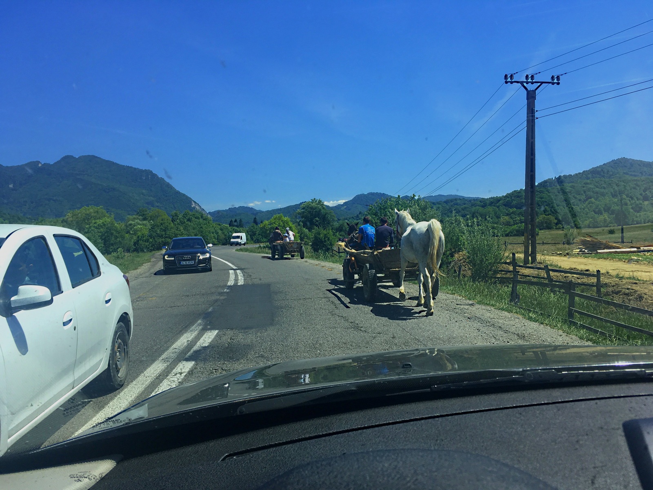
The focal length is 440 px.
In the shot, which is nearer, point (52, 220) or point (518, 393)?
point (518, 393)

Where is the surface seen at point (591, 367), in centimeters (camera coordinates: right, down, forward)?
(140, 64, 229)

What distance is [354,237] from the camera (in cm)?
1380

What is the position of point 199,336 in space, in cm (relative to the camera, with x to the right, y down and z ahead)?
(-215, 155, 737)

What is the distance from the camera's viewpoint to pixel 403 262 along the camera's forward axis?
9.94m

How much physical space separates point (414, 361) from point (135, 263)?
92.6ft

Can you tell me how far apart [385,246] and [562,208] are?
1548cm

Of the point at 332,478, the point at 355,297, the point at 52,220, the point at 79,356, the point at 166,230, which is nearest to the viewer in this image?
the point at 332,478

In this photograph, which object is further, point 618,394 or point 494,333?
point 494,333

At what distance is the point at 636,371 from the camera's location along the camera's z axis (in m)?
2.23

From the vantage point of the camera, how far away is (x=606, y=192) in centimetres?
2877

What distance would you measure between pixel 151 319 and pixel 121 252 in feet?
129

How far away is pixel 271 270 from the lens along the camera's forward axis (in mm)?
20344

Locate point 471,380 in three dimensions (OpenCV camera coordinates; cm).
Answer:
(75, 70, 225)

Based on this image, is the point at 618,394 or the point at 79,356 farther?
the point at 79,356

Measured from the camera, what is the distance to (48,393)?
123 inches

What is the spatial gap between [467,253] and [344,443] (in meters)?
15.3

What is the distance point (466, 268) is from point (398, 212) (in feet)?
24.3

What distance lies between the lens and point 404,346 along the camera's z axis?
629 cm

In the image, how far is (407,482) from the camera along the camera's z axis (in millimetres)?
1429

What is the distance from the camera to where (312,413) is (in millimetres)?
2117

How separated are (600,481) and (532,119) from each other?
2425cm

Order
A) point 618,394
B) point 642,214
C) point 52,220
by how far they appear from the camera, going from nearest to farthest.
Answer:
point 618,394 < point 52,220 < point 642,214
